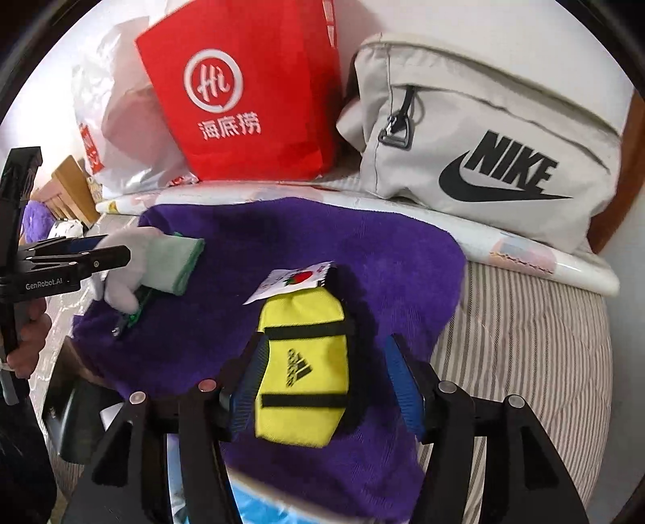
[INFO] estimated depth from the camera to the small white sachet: 17.3 cm
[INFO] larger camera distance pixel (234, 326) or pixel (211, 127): Pixel (211, 127)
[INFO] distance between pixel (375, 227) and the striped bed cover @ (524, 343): 17.6 cm
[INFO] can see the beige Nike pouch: YES
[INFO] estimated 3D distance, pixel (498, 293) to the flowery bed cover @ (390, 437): Flowery bed cover not found
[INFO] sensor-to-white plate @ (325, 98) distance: Not in this picture
